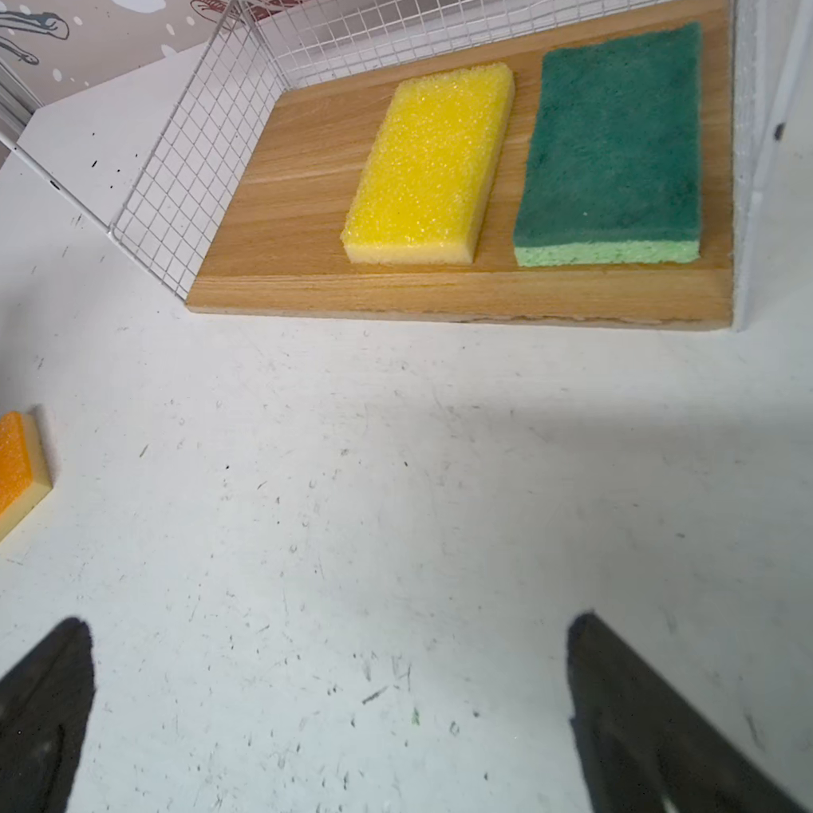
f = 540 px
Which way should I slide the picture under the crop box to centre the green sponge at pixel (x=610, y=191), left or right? left
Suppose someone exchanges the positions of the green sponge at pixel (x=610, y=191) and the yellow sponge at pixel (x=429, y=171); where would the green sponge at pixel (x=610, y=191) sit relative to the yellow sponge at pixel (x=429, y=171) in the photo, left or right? left
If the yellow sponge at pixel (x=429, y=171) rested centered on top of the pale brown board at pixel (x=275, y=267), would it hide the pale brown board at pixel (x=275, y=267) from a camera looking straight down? no
